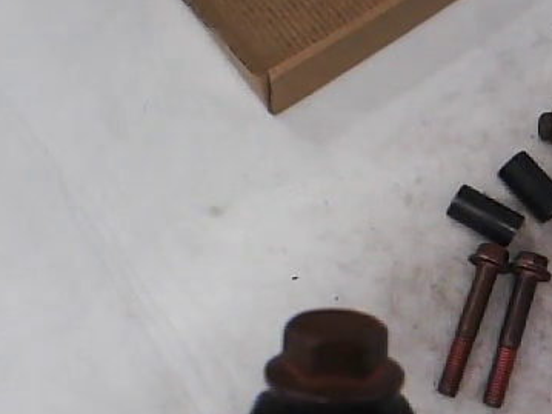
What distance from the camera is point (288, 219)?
379 mm

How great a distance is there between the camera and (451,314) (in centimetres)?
35.7

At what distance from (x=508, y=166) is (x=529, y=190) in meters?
0.016

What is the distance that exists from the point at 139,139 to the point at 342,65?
112 millimetres

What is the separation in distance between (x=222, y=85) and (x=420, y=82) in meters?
0.106

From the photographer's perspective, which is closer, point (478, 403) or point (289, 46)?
point (478, 403)

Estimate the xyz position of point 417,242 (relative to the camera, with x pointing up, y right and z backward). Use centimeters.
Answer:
(-1.7, 7.0, -37.1)

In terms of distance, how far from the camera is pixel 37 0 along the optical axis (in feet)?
1.423

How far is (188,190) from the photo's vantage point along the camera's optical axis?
38.8 cm

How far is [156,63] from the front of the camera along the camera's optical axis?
0.416m

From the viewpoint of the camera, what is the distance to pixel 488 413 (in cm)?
33.9

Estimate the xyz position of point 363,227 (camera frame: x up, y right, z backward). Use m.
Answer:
(-0.010, 0.044, -0.376)

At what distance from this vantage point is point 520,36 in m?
0.410

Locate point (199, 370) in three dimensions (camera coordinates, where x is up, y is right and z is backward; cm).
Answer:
(-7.6, -3.6, -35.4)

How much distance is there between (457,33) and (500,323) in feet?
0.530

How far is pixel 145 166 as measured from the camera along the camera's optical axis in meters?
0.394

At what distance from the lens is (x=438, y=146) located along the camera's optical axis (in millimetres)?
389

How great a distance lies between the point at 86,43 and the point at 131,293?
0.472 ft

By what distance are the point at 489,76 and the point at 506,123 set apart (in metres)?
0.029
